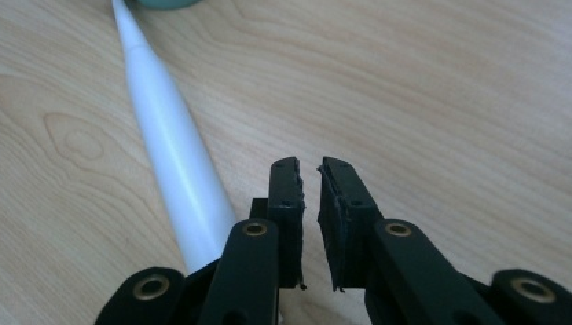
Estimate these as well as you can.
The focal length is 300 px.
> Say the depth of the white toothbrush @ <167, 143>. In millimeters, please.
134 millimetres.
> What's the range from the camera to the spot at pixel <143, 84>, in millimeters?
147 millimetres.
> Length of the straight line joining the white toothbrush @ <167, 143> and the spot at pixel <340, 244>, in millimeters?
94 millimetres.
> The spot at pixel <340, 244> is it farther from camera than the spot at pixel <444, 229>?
No.
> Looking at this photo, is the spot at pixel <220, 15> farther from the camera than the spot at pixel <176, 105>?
Yes.
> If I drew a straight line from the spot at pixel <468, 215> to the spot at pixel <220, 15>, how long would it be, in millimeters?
180 millimetres.
